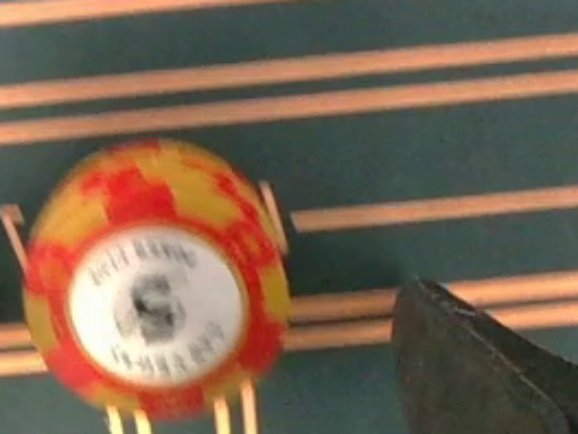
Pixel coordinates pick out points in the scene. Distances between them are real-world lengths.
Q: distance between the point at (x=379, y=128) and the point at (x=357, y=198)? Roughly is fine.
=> 13 millimetres
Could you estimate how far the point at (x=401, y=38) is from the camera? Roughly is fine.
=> 139 millimetres
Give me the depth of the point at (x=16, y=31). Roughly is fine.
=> 131 millimetres
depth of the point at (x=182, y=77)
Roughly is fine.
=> 137 millimetres
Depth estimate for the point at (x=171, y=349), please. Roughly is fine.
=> 133 millimetres
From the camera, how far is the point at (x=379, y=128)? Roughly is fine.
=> 145 millimetres
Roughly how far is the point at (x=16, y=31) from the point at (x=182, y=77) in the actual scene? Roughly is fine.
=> 27 millimetres
